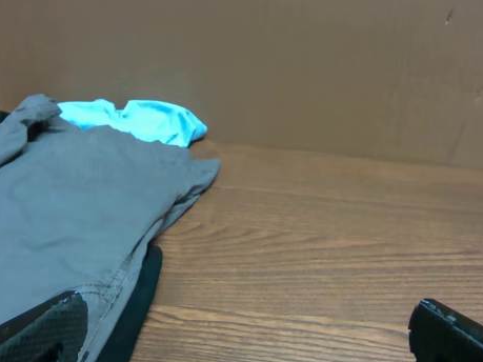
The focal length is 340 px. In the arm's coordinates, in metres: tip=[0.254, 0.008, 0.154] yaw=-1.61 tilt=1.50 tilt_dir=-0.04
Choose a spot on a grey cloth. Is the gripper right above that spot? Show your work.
Grey cloth: at (43, 210)
Going straight down, the gripper lands: below the picture
Error right in the picture ~ -0.177 m
Error up in the picture ~ 0.189 m
Picture right, in the arm's axes = (cos(yaw), sin(yaw)) = (cos(-1.61), sin(-1.61)) = (-0.039, -0.999)
Picture up, in the arm's axes = (-sin(yaw), cos(yaw)) = (0.999, -0.039)
Move = error right * picture right + error up * picture up = -0.177 * (-0.039, -0.999) + 0.189 * (0.999, -0.039) = (0.196, 0.169) m
New position = tip + move = (0.254, 0.008) + (0.196, 0.169) = (0.450, 0.177) m
Distance to move = sqrt(0.196**2 + 0.169**2) = 0.259 m
Lined up (within 0.02 m)? 0.259 >= 0.02, so no
